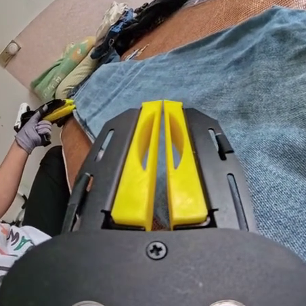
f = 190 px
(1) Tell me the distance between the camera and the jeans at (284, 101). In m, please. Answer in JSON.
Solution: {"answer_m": 0.19}
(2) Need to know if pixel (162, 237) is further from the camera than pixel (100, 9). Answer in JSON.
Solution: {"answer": false}
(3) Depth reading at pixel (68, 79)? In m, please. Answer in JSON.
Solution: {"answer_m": 1.45}
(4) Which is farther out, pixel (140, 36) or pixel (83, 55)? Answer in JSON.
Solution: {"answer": "pixel (83, 55)"}
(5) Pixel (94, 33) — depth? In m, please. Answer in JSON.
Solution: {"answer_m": 1.83}
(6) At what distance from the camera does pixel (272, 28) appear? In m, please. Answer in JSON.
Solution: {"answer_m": 0.23}
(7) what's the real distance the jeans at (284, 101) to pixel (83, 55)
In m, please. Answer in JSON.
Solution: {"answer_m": 1.68}
